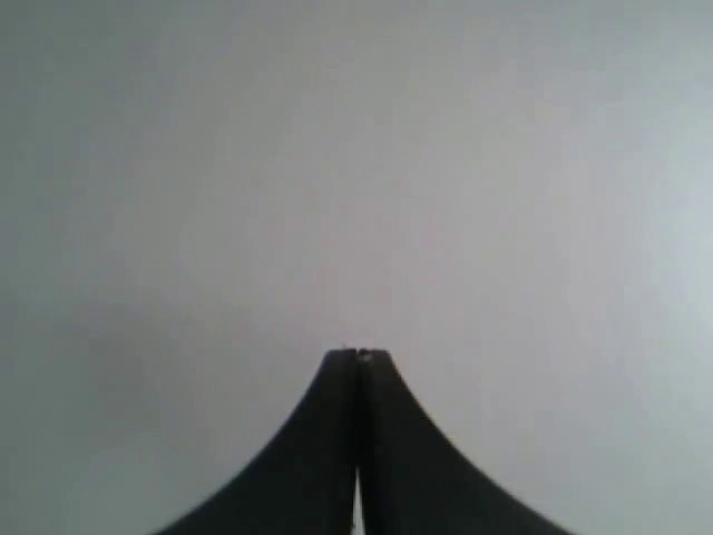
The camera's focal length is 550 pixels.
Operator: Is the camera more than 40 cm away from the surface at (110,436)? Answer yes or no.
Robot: no
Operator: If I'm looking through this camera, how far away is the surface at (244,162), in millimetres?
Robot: Around 325 mm.
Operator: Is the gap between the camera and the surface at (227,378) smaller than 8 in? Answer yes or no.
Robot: no
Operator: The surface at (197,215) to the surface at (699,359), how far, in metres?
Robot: Approximately 0.294 m.
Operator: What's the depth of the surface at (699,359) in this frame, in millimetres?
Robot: Its depth is about 307 mm.
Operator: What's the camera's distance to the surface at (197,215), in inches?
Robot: Roughly 12.6 in from the viewpoint.
